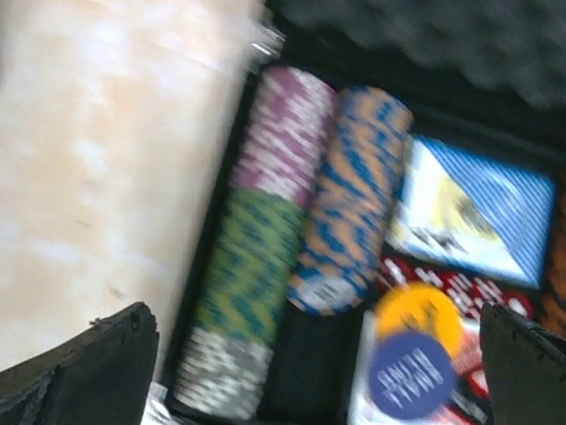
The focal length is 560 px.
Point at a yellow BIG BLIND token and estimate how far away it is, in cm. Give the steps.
Position in the image: (418, 309)
Edges: (379, 305), (460, 325)
Size in the image = √((460 − 379)² + (325 − 305)²) = 83 px
True size ≈ 4.7 cm
Distance = focal length × true size ÷ size in the image = 560 × 4.7 ÷ 83 = 31.7 cm
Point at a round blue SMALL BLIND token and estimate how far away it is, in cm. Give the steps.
Position in the image: (410, 374)
Edges: (412, 331), (412, 419)
Size in the image = 419 − 331 = 88 px
True size ≈ 4.5 cm
Distance = focal length × true size ÷ size in the image = 560 × 4.5 ÷ 88 = 28.6 cm
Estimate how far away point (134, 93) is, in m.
0.320
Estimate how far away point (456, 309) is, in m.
0.307
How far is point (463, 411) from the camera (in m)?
0.300
